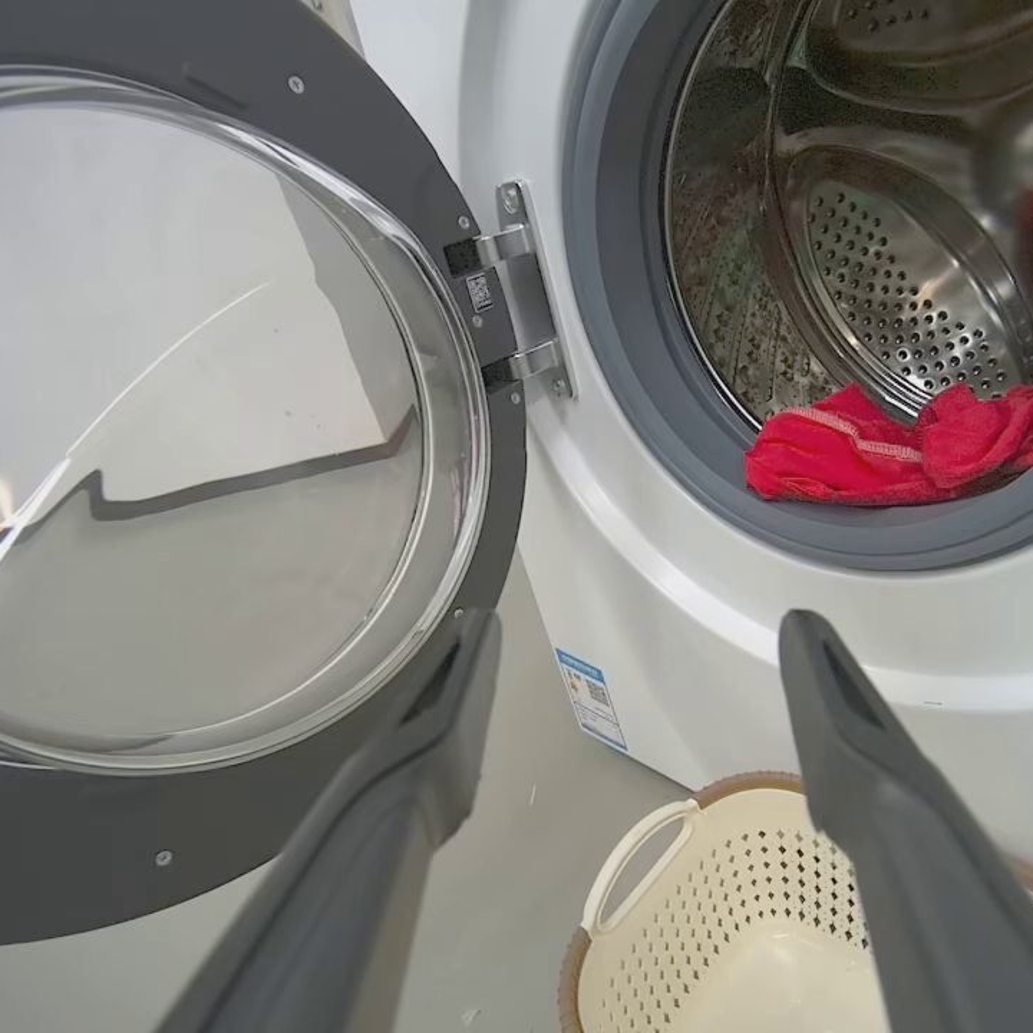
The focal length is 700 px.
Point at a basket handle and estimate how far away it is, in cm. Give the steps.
Location: (683, 808)
Endpoints: (583, 925), (688, 800)
Size in the image = √((688 - 583)² + (925 - 800)²) = 163 px
True size ≈ 9.8 cm
Depth = focal length · true size / size in the image = 700 · 9.8 / 163 = 42.1 cm
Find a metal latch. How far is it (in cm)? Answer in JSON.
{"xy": [505, 248], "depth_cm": 44.5}
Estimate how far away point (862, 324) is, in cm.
68.4
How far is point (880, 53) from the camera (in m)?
0.552
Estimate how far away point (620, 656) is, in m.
0.595
